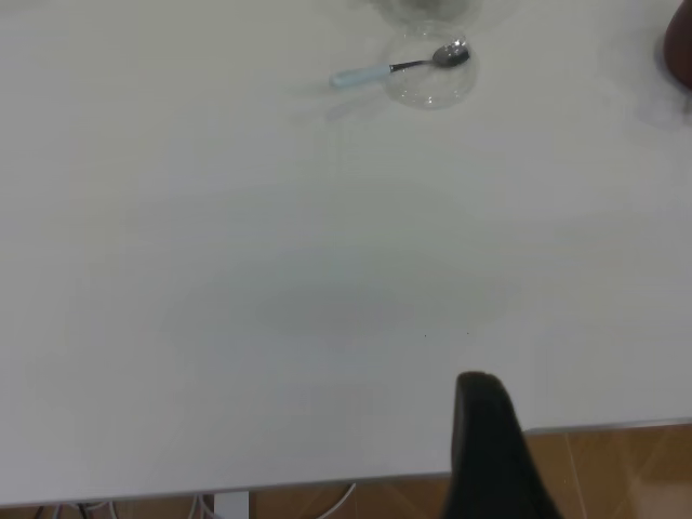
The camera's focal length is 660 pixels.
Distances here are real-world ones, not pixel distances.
1. How far off is pixel (606, 85) from pixel (134, 455)?
The distance is about 48.5 centimetres.
2. How far off is pixel (225, 501) from pixel (170, 337)?
The distance is about 75.7 centimetres.
3. How far off is pixel (202, 371) from pixel (80, 280)?
The distance is about 12.3 centimetres.
4. What's the camera depth reading for pixel (606, 85)?
Depth: 58.3 centimetres.
5. For this image, determine the depth of pixel (134, 455).
45.2 centimetres from the camera.
6. Is pixel (202, 371) less than 30 centimetres away from where the picture was taken?
Nope.
7. Estimate depth: pixel (145, 359).
The camera is 48.1 centimetres from pixel (145, 359).
8. Is it pixel (225, 501) or pixel (170, 337) that's closer to the camera?
It looks like pixel (170, 337) is nearer.
